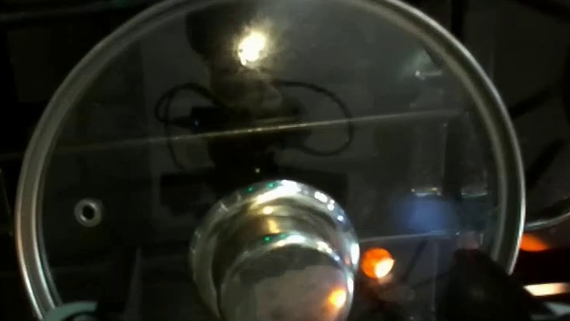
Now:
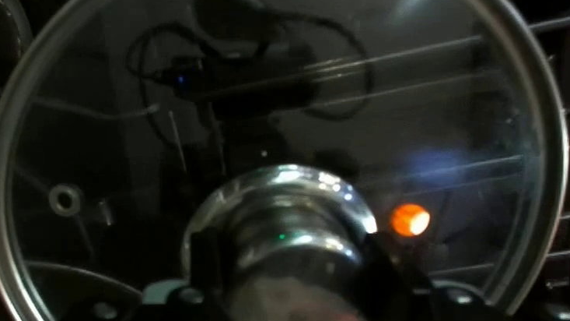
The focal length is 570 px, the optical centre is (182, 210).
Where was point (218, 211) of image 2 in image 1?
moved
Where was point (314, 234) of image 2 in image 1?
moved
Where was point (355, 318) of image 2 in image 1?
moved
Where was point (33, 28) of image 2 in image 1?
out of view
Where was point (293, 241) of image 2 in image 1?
moved
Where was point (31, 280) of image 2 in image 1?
moved
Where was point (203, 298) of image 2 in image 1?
on the gripper
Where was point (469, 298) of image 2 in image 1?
on the gripper
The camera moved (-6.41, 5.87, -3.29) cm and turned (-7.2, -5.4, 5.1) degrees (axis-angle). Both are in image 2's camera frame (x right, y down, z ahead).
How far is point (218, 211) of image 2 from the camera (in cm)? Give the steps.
In image 1: it moved, so can't triangulate
Depth by eye ≈ 17.9 cm
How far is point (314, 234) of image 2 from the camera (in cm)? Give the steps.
In image 1: it moved, so can't triangulate
Depth by eye ≈ 15.7 cm
